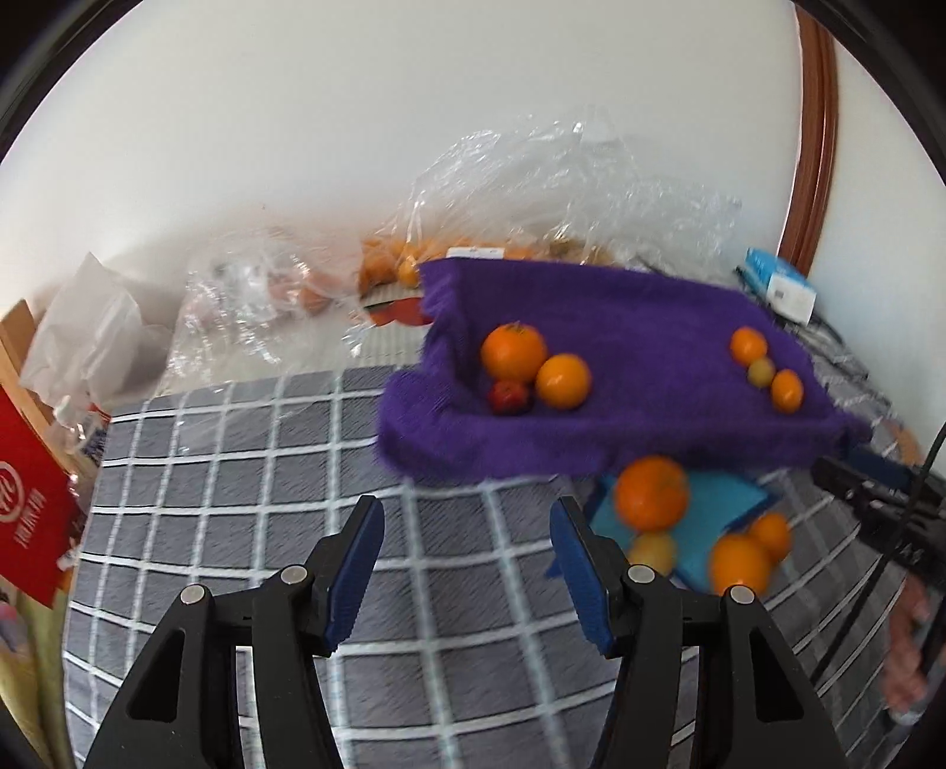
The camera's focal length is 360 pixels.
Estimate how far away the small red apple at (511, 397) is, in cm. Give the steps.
True size ≈ 2.6 cm
Edges: (487, 397), (531, 397)
Size in the image = 531 - 487 = 44 px
Distance from the camera = focal length × true size / size in the image = 360 × 2.6 / 44 = 21.3 cm
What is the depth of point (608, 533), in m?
0.17
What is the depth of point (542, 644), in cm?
13.1
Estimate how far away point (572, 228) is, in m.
0.36
